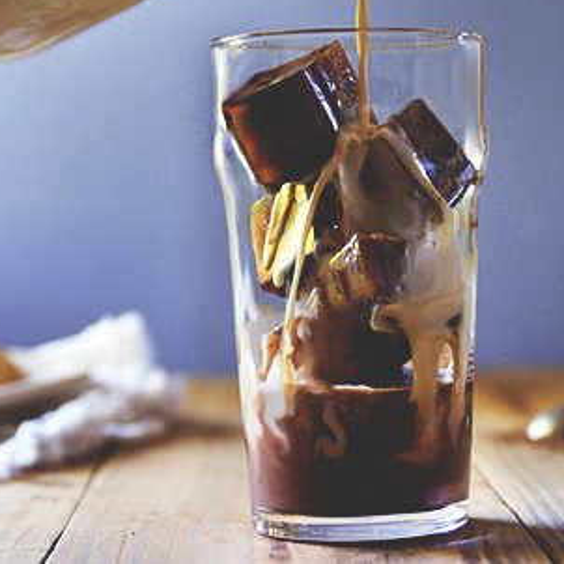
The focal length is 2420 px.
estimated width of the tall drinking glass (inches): 3
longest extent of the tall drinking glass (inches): 6
